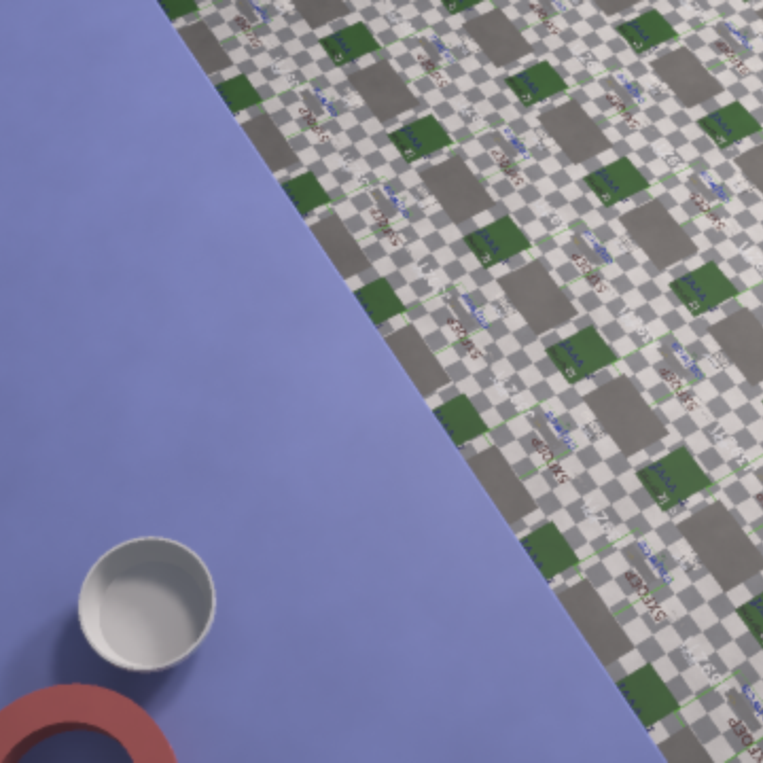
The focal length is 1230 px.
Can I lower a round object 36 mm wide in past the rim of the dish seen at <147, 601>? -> yes
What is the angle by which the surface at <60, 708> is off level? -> 0°
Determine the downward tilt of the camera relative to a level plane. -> 64°
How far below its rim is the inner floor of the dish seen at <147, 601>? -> 21 mm
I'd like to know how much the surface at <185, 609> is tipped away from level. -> 0°
